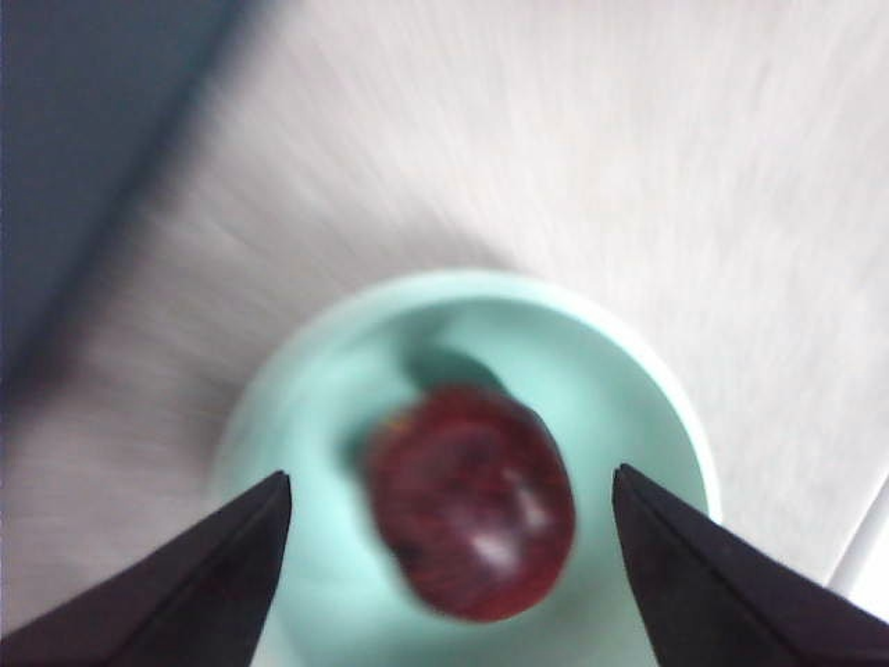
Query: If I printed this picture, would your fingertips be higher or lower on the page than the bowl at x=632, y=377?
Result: lower
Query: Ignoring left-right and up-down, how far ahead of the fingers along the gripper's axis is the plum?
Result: 1.8 cm
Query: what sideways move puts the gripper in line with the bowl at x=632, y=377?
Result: right: 4.4 cm
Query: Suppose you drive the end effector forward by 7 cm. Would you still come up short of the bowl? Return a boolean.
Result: false
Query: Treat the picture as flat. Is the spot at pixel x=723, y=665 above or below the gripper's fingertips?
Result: below
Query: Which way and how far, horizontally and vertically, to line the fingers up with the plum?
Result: right: 0.3 cm; down: 1.6 cm
